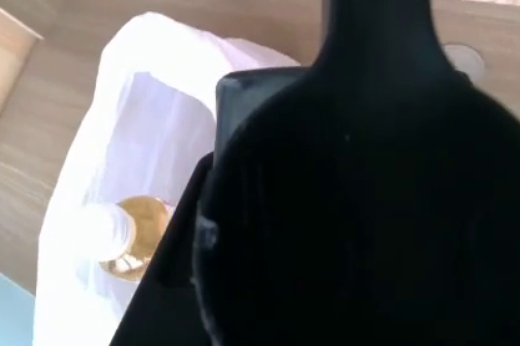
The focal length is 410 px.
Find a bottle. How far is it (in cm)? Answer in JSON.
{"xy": [124, 227], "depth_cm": 30.1}
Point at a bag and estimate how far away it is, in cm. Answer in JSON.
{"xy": [144, 141], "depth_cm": 43.1}
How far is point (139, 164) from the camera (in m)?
0.430
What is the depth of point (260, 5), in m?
0.501
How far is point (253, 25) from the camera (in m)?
0.500
